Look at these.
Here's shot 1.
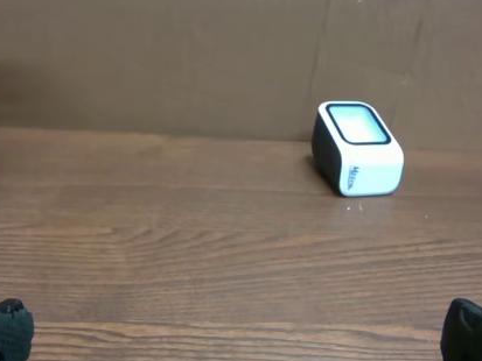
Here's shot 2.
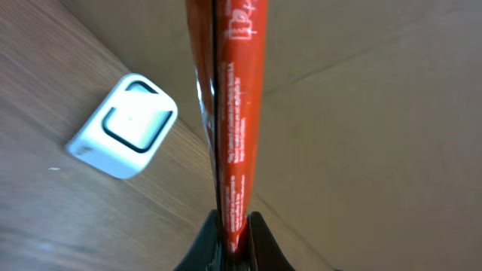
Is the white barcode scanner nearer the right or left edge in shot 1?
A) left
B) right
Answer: B
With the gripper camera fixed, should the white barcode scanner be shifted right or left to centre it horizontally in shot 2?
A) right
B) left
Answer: A
